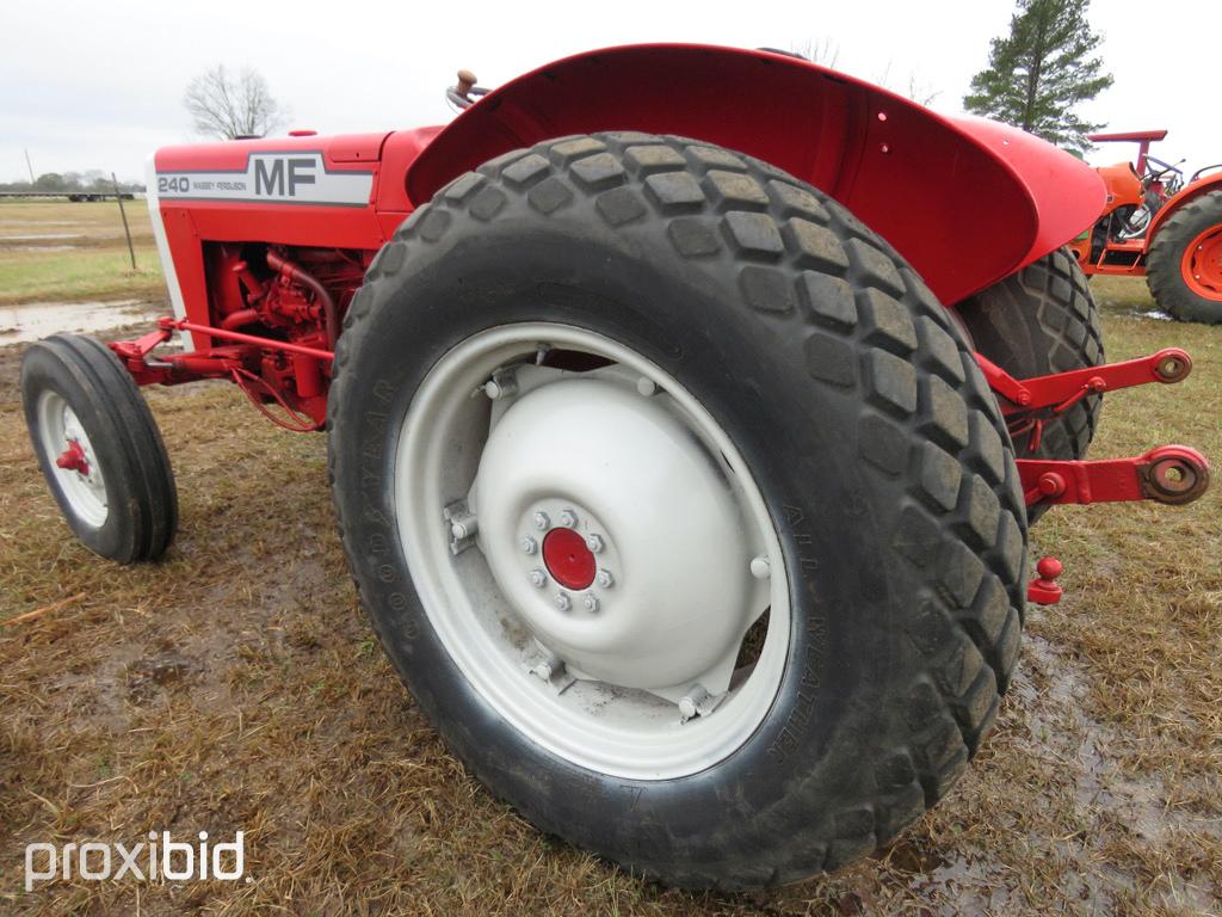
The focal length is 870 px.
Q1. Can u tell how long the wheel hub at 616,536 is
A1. Best guess, 2 feet.

